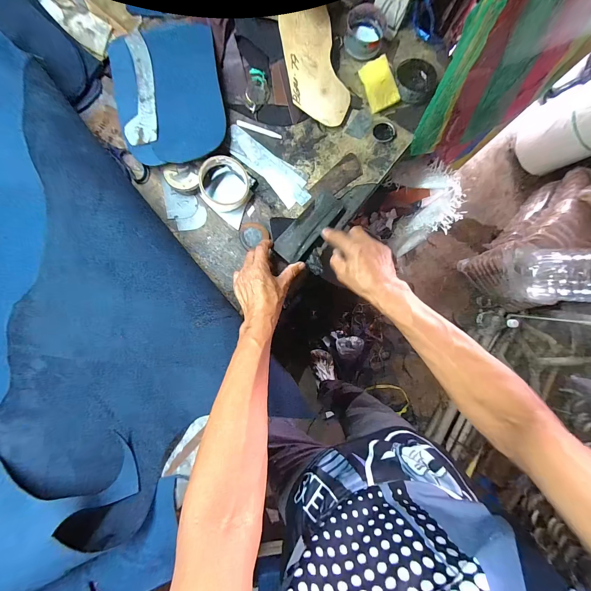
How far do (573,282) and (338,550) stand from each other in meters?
1.27

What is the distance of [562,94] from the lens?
126.1cm

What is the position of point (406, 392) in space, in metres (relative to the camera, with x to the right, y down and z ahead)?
(0.539, 0.469, 1.316)

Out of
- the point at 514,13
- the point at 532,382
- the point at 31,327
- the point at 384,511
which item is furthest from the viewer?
the point at 532,382

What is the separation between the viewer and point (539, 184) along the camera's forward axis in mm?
1325

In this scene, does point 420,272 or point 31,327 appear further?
point 420,272

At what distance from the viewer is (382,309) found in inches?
15.73

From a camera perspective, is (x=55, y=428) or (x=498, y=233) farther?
(x=498, y=233)

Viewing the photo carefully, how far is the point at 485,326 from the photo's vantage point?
1.26 m

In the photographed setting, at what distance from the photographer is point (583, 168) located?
1217 millimetres

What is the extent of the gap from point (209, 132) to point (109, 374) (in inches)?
17.65

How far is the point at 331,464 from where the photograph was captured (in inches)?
20.90

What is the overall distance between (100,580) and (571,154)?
2005 millimetres

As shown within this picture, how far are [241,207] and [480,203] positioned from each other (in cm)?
142.1

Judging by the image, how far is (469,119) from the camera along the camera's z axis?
507 millimetres

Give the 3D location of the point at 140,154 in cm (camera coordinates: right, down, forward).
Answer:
(-28.0, -25.5, 49.0)

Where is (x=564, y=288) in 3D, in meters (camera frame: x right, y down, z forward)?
(1.038, -0.029, 1.049)

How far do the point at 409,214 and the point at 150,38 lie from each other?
0.69 meters

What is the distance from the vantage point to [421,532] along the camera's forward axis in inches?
11.70

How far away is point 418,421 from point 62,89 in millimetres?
1617

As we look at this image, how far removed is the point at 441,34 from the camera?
523 millimetres

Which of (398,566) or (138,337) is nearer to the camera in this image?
(398,566)

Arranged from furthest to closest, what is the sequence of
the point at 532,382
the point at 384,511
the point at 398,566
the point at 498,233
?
the point at 498,233 > the point at 532,382 > the point at 384,511 > the point at 398,566
